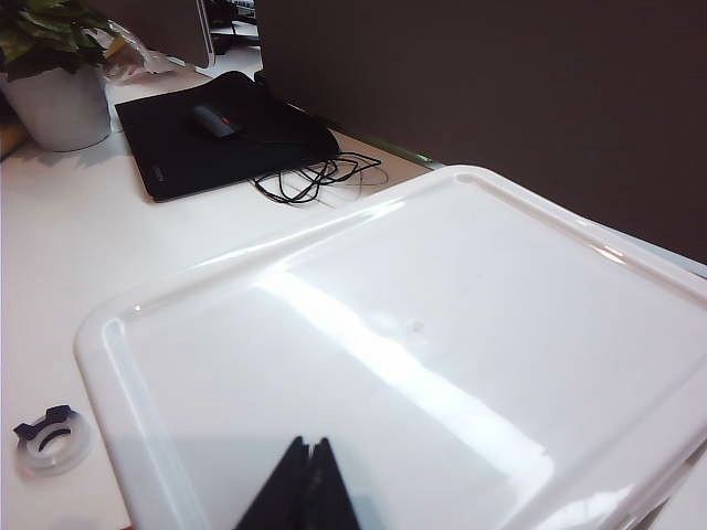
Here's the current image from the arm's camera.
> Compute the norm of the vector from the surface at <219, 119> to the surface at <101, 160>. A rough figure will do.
About 19 centimeters
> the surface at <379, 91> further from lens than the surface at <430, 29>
Yes
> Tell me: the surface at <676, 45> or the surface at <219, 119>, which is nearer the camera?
The surface at <676, 45>
